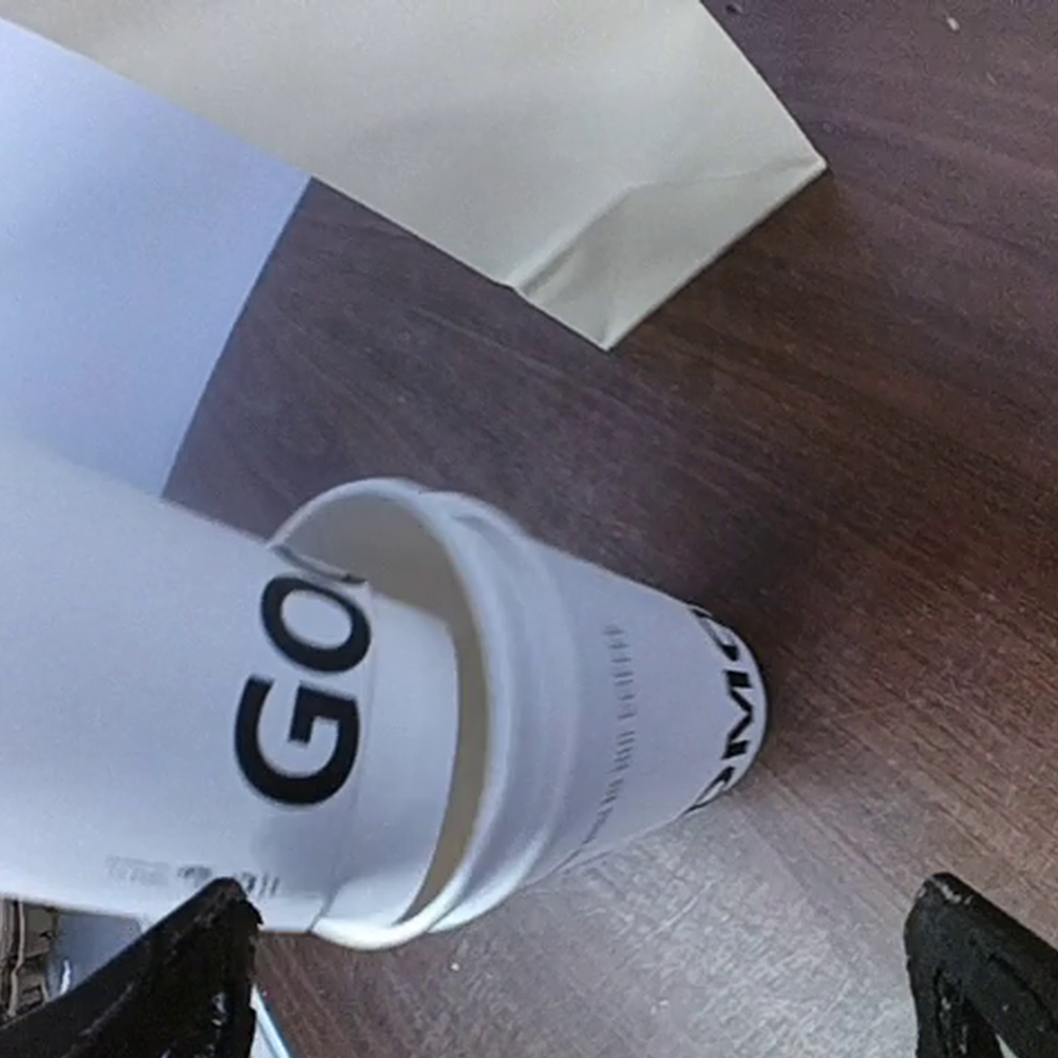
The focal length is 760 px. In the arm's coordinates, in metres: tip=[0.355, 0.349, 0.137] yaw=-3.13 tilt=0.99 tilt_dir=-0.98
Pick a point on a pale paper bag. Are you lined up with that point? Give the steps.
Pale paper bag: pixel (450, 112)
Spot straight below the gripper: (880, 855)
Error right in the picture ≈ -0.046 m
Error up in the picture ≈ 0.198 m
Picture right, in the arm's axes = (cos(yaw), sin(yaw)) = (cos(-3.13), sin(-3.13)) = (-1.000, -0.012)
Picture up, in the arm's axes = (-sin(yaw), cos(yaw)) = (0.012, -1.000)
Move = error right × picture right + error up × picture up = -0.046 × (-1.000, -0.012) + 0.198 × (0.012, -1.000) = (0.048, -0.197) m
New position = tip + move = (0.355, 0.349) + (0.048, -0.197) = (0.403, 0.152) m
Distance to move = √(0.048² + (-0.197)²) = 0.203 m
Lined up (within 0.02 m)? 0.203 ≥ 0.02, so no
